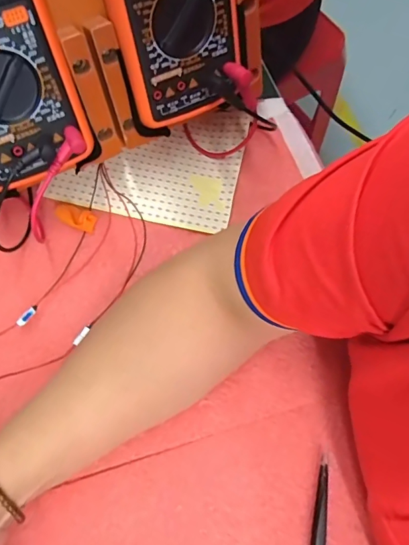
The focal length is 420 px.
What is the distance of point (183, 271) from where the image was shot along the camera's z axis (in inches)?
10.53

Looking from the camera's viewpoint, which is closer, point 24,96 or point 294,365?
point 24,96

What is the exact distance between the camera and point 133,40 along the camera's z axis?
0.27 metres

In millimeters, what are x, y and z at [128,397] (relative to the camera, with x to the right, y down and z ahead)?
(-49, 77, 259)

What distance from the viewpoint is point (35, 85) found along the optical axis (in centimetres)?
25.1

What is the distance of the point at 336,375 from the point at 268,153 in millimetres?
195

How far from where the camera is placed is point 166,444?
0.30 metres

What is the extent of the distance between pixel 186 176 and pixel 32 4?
18.1 cm

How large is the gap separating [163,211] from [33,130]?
0.13m

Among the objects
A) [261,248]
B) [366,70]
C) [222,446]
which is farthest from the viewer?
[366,70]

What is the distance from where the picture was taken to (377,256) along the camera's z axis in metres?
0.19

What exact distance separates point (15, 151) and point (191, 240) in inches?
6.05

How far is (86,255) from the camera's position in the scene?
1.114 feet

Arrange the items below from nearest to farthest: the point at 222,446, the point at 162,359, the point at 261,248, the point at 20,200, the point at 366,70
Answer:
the point at 261,248, the point at 162,359, the point at 222,446, the point at 20,200, the point at 366,70

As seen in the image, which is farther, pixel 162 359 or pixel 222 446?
pixel 222 446

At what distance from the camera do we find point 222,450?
1.000 feet

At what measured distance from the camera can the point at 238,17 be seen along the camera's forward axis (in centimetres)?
29.3

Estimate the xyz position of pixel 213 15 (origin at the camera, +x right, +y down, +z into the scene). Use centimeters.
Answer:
(0.4, -17.5, 27.9)

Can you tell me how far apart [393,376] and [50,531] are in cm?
23.6

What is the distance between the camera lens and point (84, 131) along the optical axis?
0.29m

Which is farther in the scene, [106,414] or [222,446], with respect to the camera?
[222,446]

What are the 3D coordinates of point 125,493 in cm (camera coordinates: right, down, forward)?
(-5.6, 14.9, 28.8)

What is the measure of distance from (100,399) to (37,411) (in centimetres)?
3.7
